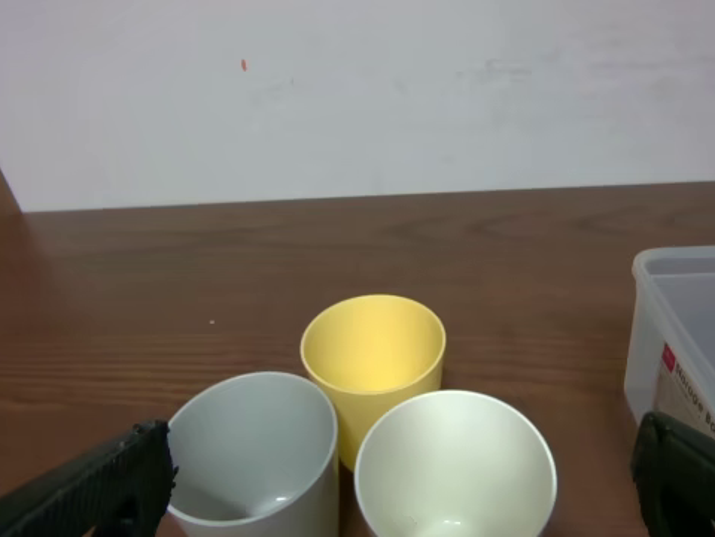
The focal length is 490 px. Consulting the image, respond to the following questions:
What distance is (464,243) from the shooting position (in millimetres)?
487

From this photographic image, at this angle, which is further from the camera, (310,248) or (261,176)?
(261,176)

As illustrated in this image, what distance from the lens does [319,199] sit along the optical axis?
61.8 centimetres

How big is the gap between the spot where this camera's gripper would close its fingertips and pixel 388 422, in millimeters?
121

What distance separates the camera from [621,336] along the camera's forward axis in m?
0.35

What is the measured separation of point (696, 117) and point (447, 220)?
0.988ft

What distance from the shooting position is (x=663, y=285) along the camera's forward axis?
0.26 metres

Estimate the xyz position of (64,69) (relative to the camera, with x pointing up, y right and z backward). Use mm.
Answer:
(231, -339, -584)

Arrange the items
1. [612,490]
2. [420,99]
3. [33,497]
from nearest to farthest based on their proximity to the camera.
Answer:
[33,497] < [612,490] < [420,99]

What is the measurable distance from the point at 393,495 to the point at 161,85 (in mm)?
531

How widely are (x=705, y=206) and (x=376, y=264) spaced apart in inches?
14.56

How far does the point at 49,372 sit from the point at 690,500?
43.5 centimetres

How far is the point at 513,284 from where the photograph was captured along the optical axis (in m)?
0.42

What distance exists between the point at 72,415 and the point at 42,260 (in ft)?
0.93

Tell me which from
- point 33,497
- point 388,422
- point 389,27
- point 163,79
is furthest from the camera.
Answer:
point 163,79

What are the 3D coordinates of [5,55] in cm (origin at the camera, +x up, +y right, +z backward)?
(24.6, -40.7, -58.7)

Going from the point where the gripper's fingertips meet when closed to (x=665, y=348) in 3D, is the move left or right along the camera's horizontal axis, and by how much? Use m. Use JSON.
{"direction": "right", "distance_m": 0.141}

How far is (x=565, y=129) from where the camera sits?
52.9cm

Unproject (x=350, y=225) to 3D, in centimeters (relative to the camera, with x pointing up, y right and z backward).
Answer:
(4.8, -0.6, -55.0)

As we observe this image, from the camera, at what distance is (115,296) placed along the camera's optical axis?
1.562 feet

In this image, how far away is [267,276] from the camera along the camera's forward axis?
0.47 meters

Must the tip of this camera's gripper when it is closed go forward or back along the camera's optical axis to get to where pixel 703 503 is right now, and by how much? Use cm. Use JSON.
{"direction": "back", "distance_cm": 3.0}

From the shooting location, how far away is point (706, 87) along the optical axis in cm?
49.4

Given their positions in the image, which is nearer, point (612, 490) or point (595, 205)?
point (612, 490)

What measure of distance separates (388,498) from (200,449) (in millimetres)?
92

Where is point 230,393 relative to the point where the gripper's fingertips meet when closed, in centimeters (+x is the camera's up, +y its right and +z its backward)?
(-2.6, -6.7, -14.3)

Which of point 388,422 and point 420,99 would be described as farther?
point 420,99
